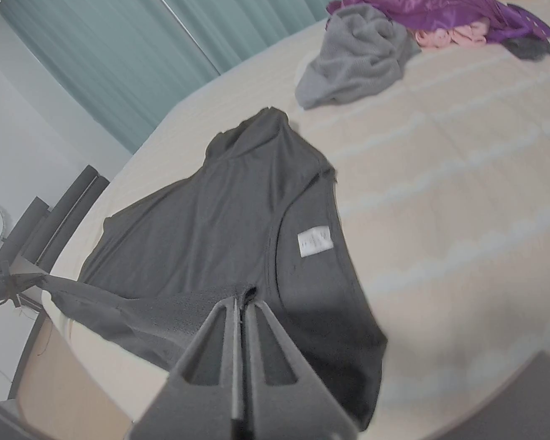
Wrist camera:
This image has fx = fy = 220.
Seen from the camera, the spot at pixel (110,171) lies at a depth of 2.00 m.
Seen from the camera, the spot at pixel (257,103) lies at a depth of 0.48 m.
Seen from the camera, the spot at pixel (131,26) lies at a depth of 1.02 m.
